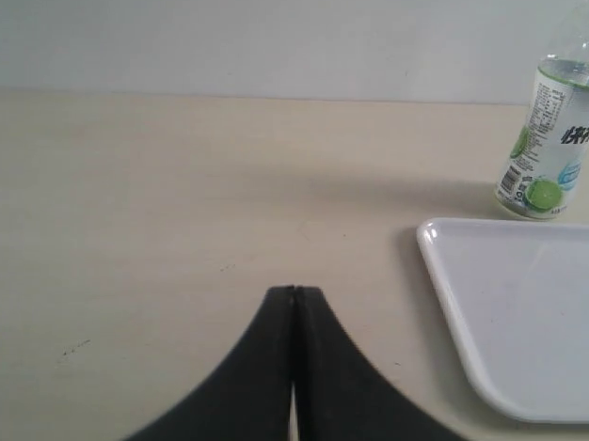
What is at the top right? It is a clear plastic bottle with a white and green label.
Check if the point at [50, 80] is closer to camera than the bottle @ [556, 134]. Nope
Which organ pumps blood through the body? The heart
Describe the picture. A light wooden-looking table holds a pale tray and a labelled plastic bottle on the right, with a dark gripper at the bottom.
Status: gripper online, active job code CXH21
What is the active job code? The active job code is CXH21.
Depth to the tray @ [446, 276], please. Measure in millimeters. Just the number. 385
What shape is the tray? It looks rectangular with rounded corners.
